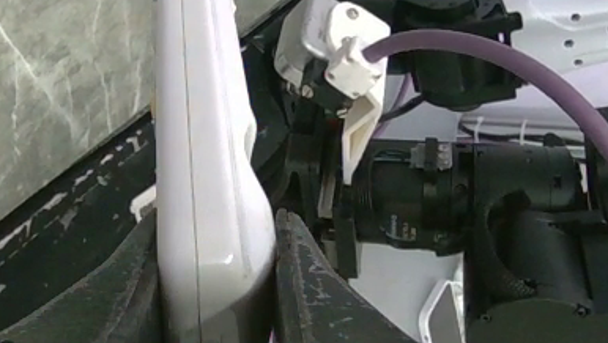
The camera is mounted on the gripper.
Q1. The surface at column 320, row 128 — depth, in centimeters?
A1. 33.8 cm

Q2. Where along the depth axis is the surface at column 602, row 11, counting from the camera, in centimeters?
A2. 44.8 cm

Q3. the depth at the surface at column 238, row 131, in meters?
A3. 0.130 m

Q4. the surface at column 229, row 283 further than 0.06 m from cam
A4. yes

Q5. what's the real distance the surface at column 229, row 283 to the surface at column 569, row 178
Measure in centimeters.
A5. 25.8 cm

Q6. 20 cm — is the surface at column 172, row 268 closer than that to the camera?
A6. yes

